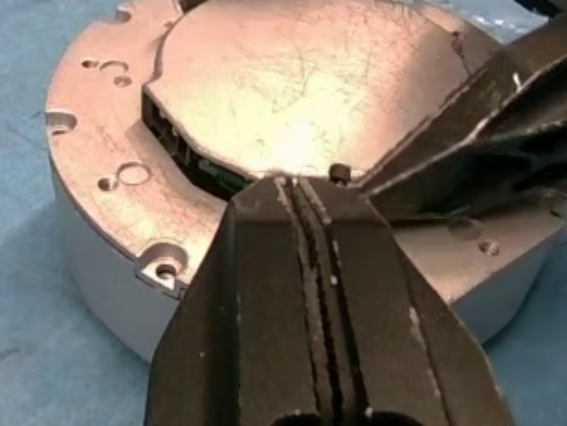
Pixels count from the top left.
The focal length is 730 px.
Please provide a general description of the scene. A round, silver-coloured metal device with a scratched top plate rests on a blue surface. Dark gripper parts extend over it from the bottom and the right, and several holes and recesses are visible around its rim.
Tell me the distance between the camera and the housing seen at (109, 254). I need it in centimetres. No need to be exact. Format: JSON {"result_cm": 11}
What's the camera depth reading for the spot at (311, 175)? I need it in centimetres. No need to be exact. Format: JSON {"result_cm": 11}
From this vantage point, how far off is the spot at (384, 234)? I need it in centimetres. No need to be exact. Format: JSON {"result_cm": 8}
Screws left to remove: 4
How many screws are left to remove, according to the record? According to the record, 4 screws are left to remove.
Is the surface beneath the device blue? Yes, the surface beneath the device is blue.
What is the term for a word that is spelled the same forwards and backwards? Such a word is called a palindrome.
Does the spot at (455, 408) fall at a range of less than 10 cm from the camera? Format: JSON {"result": true}
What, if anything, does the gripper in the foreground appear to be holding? No object can be clearly seen in the grip of the dark gripper, whose tips are over the round metal device.
